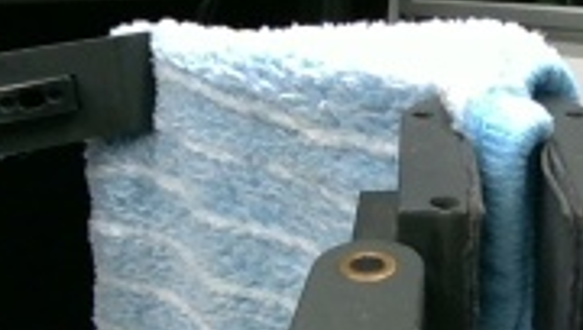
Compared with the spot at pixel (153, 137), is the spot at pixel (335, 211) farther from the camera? No
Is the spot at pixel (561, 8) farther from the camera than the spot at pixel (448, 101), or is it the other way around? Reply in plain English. That would be the spot at pixel (561, 8).
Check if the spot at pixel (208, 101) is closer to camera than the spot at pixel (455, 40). No
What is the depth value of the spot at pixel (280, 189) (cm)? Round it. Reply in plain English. I'd say 15 centimetres.
